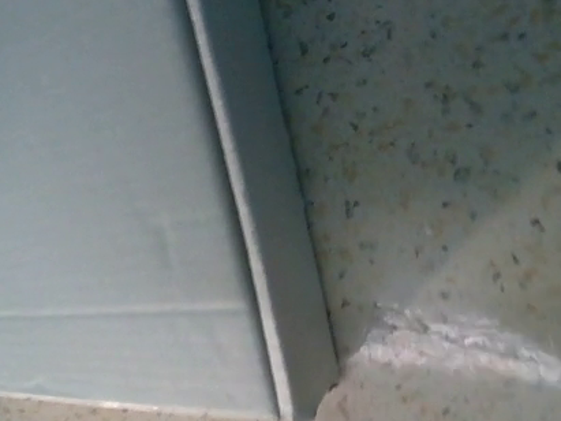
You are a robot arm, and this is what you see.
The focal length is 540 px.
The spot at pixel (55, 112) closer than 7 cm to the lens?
No.

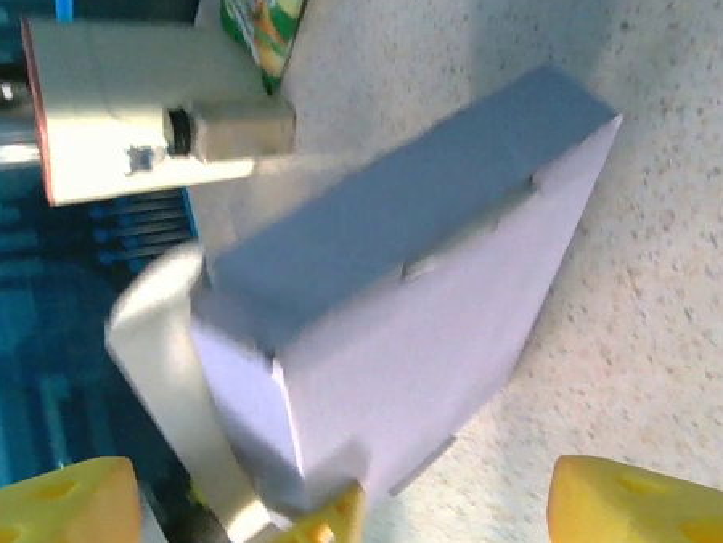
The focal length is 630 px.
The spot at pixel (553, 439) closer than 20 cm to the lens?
No.

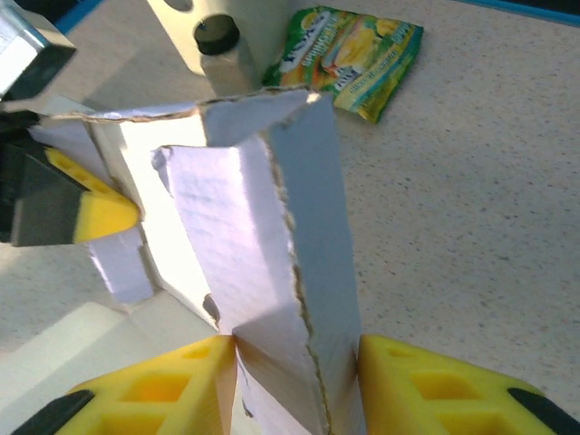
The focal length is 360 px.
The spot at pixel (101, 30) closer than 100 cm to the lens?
Yes.

